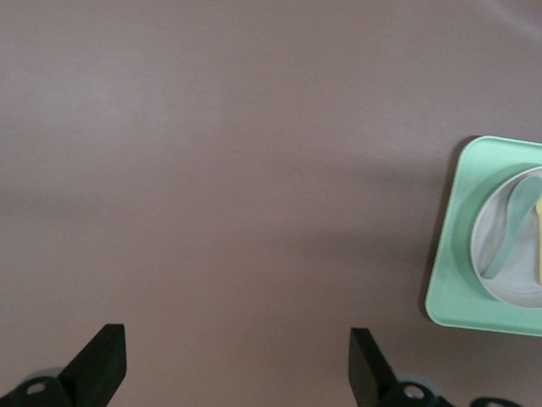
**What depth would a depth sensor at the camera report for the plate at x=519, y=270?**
Its depth is about 520 millimetres.

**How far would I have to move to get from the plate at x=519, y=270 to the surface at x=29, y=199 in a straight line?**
Estimated: 655 millimetres.

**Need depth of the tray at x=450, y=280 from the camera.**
Depth: 525 millimetres.

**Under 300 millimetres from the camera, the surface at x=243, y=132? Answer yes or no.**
no

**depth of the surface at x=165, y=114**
469 millimetres from the camera.

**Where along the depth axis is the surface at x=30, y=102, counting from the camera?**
About 455 millimetres.

